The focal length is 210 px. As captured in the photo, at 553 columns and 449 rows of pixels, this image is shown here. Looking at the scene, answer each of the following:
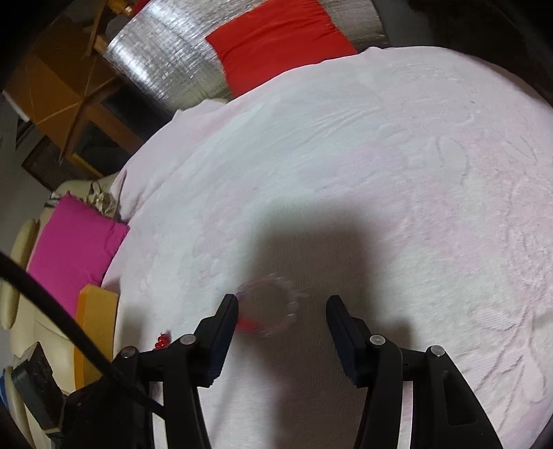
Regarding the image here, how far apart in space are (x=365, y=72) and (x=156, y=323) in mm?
487

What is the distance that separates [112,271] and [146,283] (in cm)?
24.9

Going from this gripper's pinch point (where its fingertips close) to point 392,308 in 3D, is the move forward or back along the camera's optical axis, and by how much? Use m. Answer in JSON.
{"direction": "back", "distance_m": 0.021}

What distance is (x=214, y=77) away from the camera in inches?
25.02

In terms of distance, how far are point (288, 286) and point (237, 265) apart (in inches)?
2.23

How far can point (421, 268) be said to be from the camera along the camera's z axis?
0.355ft

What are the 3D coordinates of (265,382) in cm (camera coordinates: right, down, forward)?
(-1.0, 9.6, 12.4)

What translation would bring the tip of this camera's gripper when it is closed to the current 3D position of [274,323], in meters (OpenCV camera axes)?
(-0.005, 0.020, 0.013)

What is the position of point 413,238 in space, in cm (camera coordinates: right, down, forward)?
(8.6, -0.3, 11.8)

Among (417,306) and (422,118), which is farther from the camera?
(422,118)

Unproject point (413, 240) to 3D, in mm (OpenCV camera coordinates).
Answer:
(86, -2, 118)

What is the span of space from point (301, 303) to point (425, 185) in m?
0.127

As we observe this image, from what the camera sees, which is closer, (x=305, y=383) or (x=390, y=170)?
(x=305, y=383)

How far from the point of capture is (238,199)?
0.224 meters

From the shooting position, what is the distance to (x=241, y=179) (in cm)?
24.0

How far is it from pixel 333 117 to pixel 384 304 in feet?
0.693

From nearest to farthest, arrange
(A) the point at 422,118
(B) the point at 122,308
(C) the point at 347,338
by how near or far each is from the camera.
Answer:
(C) the point at 347,338 < (A) the point at 422,118 < (B) the point at 122,308

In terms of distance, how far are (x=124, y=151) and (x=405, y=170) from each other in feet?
3.362

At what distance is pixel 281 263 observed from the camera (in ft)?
0.529

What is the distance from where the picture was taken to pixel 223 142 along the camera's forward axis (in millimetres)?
341

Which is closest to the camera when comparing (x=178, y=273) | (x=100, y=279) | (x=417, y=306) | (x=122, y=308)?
(x=417, y=306)

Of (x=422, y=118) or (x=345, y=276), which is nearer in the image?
(x=345, y=276)

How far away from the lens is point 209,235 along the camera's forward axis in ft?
0.737

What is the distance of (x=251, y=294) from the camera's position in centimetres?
16.3

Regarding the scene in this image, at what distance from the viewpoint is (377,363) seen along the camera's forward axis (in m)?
0.064

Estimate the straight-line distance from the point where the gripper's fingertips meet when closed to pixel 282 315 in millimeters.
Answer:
18

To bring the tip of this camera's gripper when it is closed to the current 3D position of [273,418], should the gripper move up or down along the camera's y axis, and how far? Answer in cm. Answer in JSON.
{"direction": "down", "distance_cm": 8.2}
